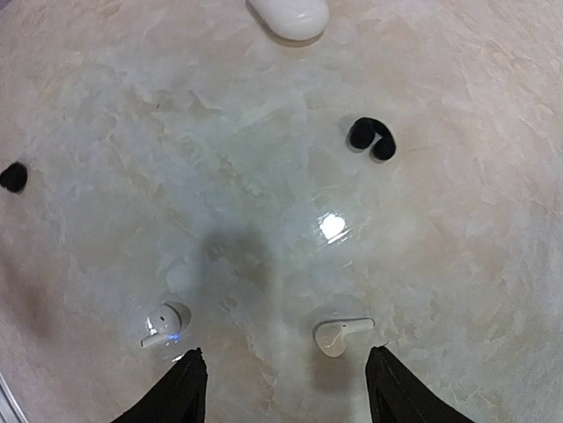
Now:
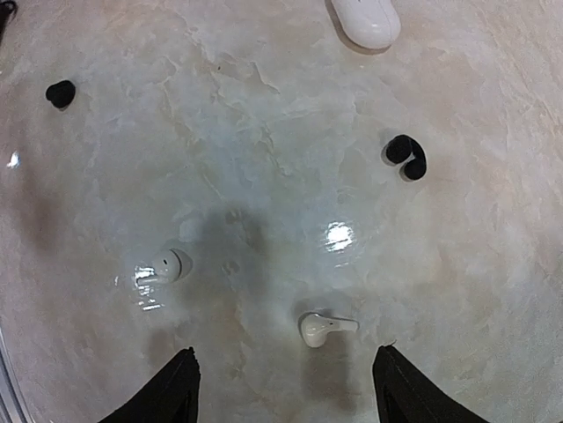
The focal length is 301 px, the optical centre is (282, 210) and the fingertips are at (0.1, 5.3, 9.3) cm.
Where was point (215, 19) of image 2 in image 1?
[142, 57]
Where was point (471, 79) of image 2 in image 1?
[415, 40]
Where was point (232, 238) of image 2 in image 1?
[221, 274]
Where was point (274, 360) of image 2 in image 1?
[301, 381]
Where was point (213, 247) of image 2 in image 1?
[205, 289]
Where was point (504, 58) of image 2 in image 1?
[441, 8]
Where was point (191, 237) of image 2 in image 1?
[181, 285]
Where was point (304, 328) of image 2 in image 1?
[320, 341]
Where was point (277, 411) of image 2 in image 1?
out of view
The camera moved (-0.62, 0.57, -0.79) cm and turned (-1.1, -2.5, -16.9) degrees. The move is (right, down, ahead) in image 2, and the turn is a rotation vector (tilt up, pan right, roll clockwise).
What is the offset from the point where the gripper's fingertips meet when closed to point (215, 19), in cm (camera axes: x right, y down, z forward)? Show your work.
Same point in image 1: (142, 57)
Lens distortion: too large to triangulate
Depth ≈ 18.3 cm
Right of the camera ≈ -4.8 cm
Down from the camera ≈ -13.7 cm
From the fingertips = (right, down, depth) - fingertips = (-4.8, -13.7, 18.3) - (0.1, 5.3, 9.3) = (-4.9, -19.0, 9.0) cm
Would the fingertips close on that exact spot? no
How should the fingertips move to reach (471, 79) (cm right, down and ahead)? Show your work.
Same point in image 1: (415, 40)
Lens distortion: too large to triangulate
Depth ≈ 17.4 cm
Right of the camera ≈ 13.7 cm
Down from the camera ≈ -9.5 cm
From the fingertips = (right, down, depth) - fingertips = (13.7, -9.5, 17.4) - (0.1, 5.3, 9.3) = (13.6, -14.8, 8.1) cm
Would the fingertips close on that exact spot? no
